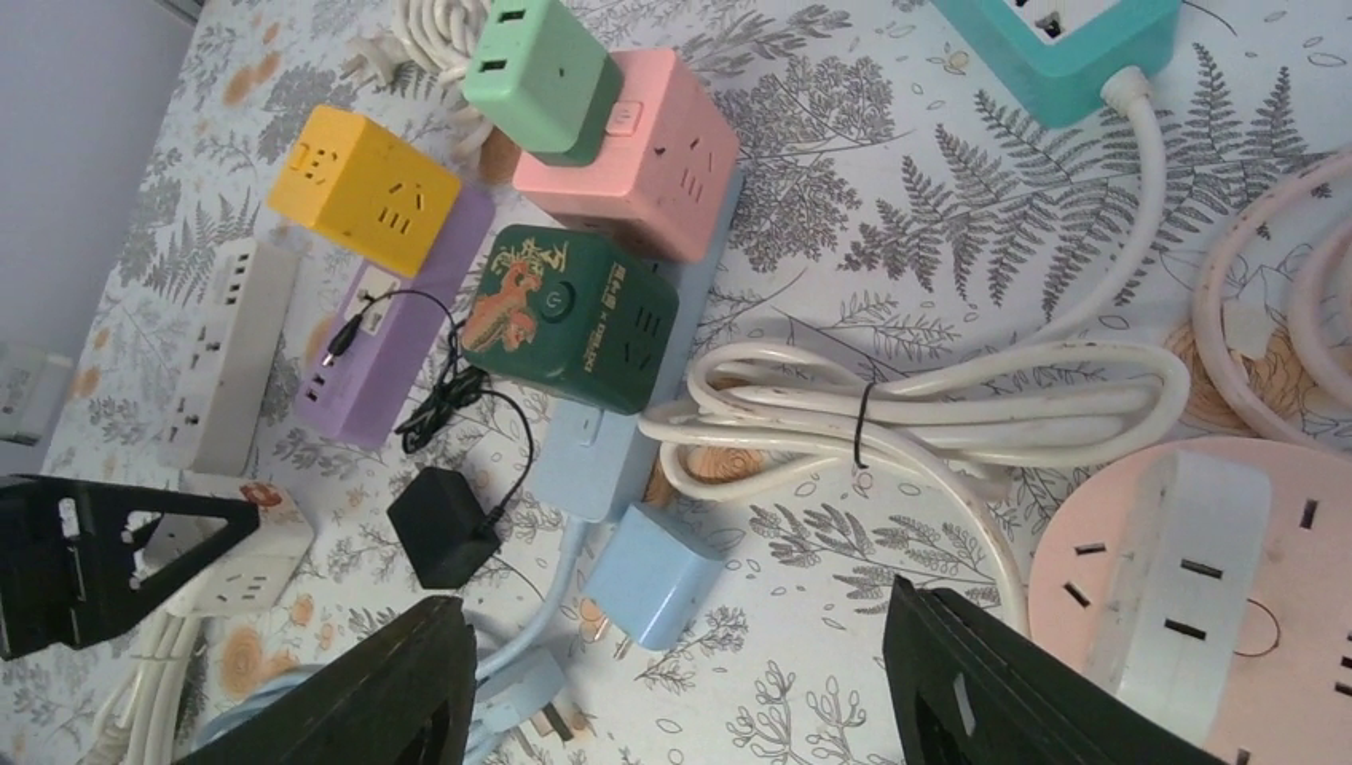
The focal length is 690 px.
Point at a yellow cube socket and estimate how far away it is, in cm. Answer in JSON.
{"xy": [364, 190], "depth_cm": 32.3}
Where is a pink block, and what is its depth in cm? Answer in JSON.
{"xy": [644, 195], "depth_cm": 24.3}
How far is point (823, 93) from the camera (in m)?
0.311
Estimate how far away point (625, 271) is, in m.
0.245
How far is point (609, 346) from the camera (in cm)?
24.5
